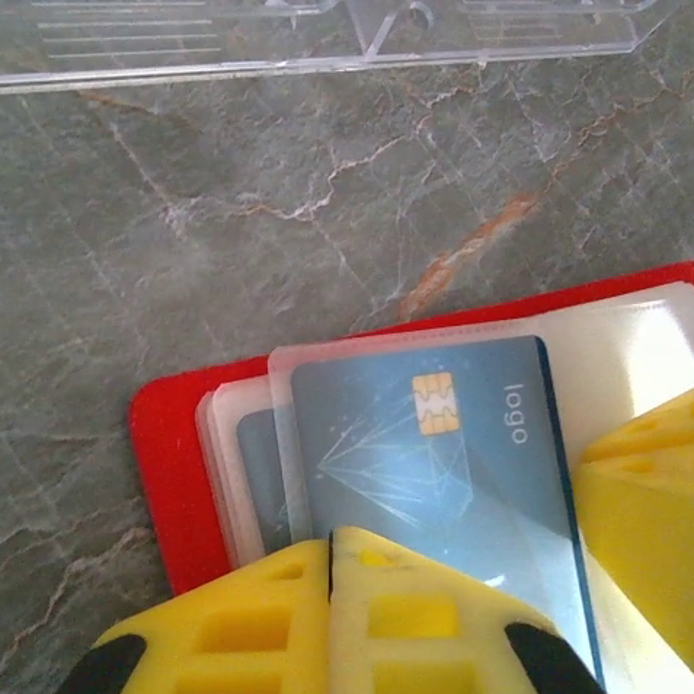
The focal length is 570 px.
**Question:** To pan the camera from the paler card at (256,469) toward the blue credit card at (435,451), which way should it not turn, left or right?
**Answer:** left

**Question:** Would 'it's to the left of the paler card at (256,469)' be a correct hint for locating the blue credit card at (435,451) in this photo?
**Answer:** no

